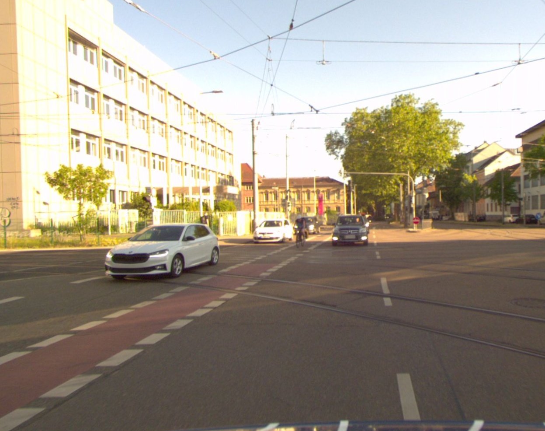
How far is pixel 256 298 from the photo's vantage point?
8358mm

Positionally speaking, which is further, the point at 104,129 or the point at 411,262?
the point at 104,129

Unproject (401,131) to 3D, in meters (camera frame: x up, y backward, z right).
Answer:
(10.51, -47.66, 16.42)

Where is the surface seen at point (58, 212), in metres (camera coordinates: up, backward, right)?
(0.20, -35.90, -16.60)

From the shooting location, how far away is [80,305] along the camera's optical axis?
8.91 metres

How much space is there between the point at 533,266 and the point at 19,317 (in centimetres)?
1202

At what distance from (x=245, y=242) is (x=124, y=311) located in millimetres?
16936

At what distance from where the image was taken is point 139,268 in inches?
410

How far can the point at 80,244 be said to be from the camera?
2666 cm

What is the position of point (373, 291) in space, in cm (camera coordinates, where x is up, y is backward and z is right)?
(-157, -799, 214)

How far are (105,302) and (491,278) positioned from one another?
8613 mm

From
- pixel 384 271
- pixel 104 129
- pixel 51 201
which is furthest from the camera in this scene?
pixel 104 129

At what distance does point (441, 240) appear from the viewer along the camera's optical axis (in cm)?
2031

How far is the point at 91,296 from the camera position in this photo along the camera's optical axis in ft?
32.1

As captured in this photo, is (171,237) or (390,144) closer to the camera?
(171,237)

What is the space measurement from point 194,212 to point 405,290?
2822 centimetres

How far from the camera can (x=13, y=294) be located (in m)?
10.2

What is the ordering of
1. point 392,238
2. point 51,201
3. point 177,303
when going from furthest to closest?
point 51,201 → point 392,238 → point 177,303

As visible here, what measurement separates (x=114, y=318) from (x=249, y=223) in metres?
27.5

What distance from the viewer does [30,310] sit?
8714 mm

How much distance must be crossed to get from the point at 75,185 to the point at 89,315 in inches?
843

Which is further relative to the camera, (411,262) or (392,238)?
(392,238)

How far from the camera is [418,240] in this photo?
2088cm
